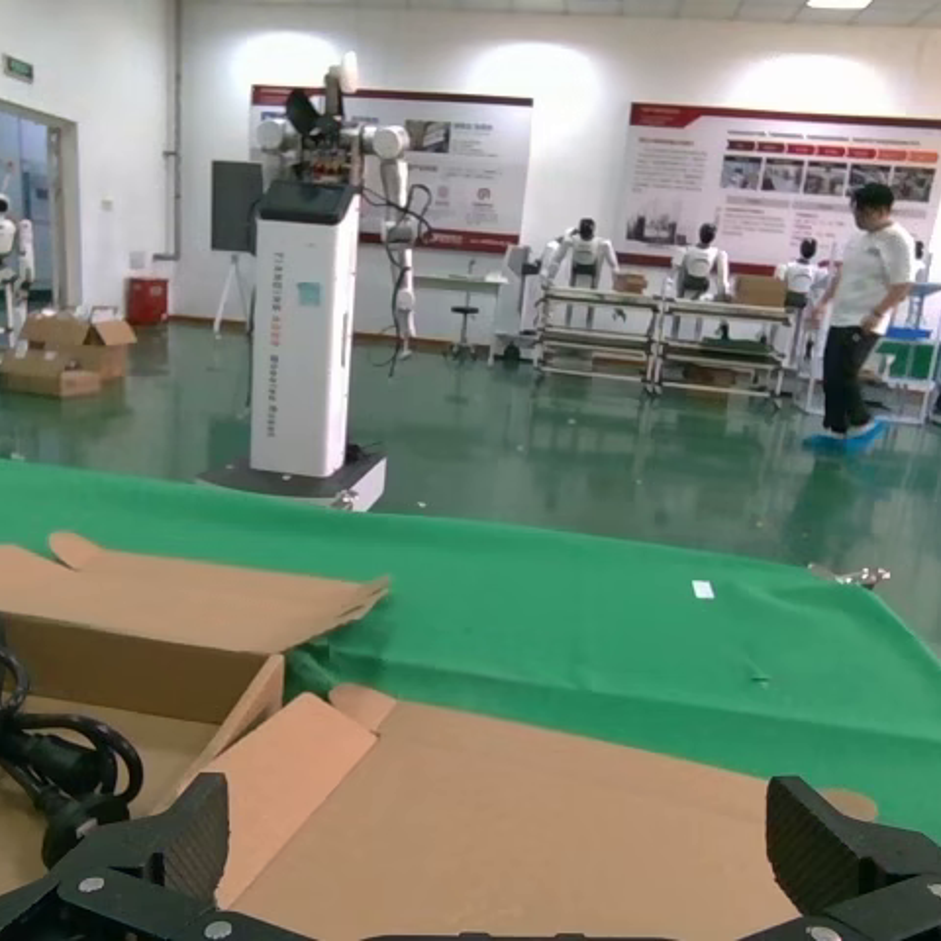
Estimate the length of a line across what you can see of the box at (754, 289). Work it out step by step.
Physical size ≈ 39.2 cm
Opposite edges: (735, 288), (786, 293)
Size in the image = sqrt((786 - 735)^2 + (293 - 288)^2) = 51 px
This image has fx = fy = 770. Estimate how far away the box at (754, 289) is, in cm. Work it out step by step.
Distance = focal length * physical size / size in the image = 770 * 39.2 / 51 = 591.8 cm
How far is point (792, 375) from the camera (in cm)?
623.8
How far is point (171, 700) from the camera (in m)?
0.454
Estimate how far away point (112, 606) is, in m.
0.551
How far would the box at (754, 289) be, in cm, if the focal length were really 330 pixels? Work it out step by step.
Distance = focal length * physical size / size in the image = 330 * 39.2 / 51 = 253.6 cm
